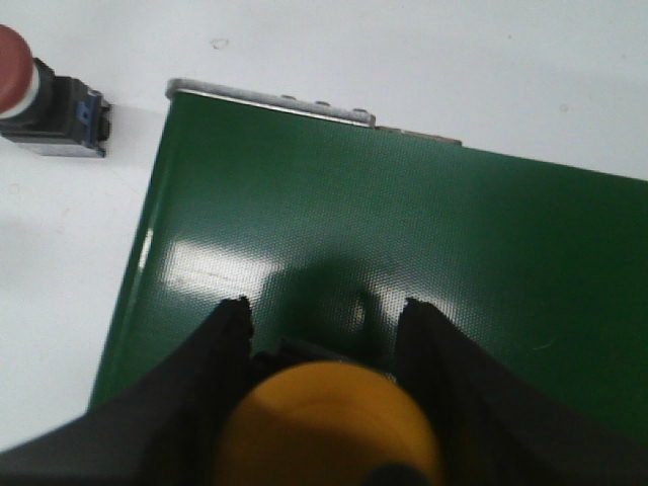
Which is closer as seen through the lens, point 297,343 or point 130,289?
point 297,343

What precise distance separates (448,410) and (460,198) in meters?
0.099

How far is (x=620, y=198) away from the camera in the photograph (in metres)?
0.178

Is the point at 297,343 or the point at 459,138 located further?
the point at 459,138

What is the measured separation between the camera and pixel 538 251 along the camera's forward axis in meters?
0.176

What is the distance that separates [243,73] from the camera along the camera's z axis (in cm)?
25.9

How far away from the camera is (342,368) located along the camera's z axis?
0.098m

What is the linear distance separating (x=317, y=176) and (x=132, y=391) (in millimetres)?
113

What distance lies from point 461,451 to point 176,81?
0.516 ft

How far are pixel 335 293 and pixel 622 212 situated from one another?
0.106m

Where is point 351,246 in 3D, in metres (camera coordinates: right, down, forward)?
(0.010, 0.009, 0.177)

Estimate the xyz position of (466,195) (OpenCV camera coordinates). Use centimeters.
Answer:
(5.1, -0.9, 17.9)

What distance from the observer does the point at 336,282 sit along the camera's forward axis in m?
0.175

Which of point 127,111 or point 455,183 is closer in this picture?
point 455,183

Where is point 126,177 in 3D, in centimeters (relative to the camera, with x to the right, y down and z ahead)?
(-10.0, -2.2, 25.2)

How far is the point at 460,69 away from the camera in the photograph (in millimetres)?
258

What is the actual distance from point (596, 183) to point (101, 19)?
0.249m

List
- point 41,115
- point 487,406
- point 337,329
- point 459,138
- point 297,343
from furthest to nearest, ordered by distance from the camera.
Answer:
1. point 459,138
2. point 41,115
3. point 337,329
4. point 297,343
5. point 487,406

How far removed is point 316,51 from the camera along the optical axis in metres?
0.260

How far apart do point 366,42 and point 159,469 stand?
0.236m

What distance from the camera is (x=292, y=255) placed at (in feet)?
0.581

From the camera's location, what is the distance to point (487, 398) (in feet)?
0.260

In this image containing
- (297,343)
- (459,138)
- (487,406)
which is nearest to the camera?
(487,406)
